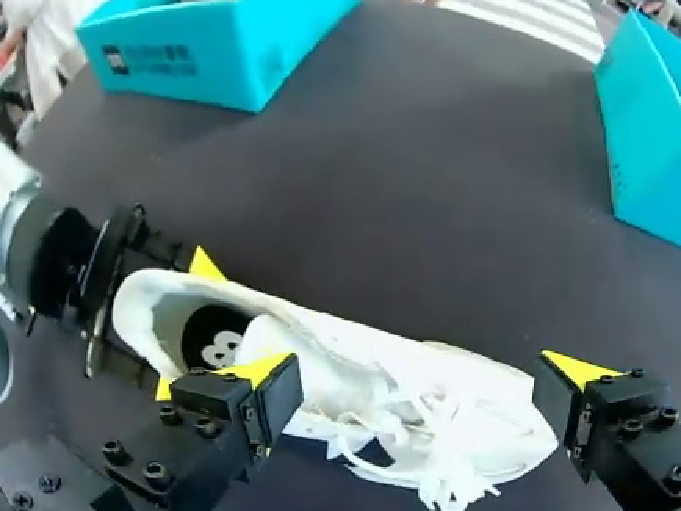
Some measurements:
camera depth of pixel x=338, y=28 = 39.6 cm
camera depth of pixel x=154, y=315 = 18.0 cm
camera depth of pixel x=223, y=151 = 32.6 cm
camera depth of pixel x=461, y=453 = 14.3 cm
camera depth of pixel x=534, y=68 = 34.9 cm
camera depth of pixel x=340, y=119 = 32.7 cm
